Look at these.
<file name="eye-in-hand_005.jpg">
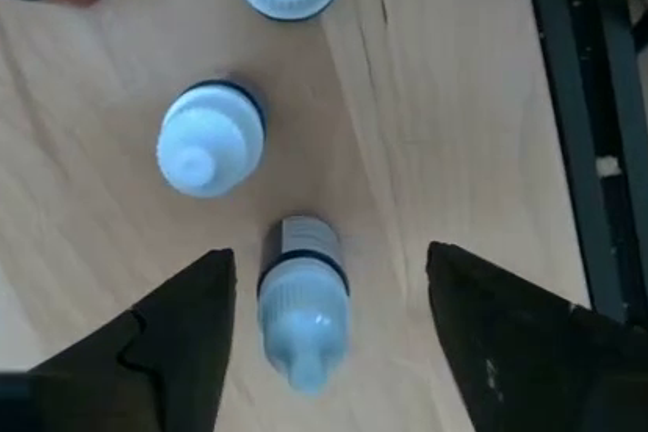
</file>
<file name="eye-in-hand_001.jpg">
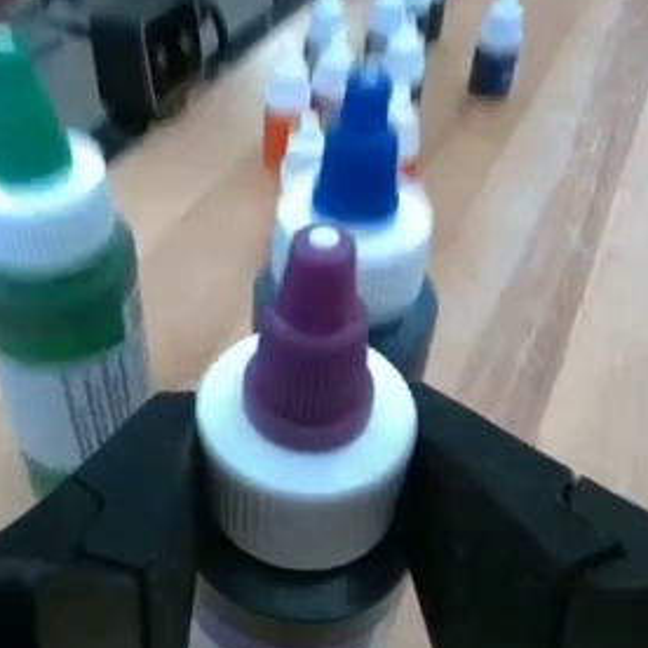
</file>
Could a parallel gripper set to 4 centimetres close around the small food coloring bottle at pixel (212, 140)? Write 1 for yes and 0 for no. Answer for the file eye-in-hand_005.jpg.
1
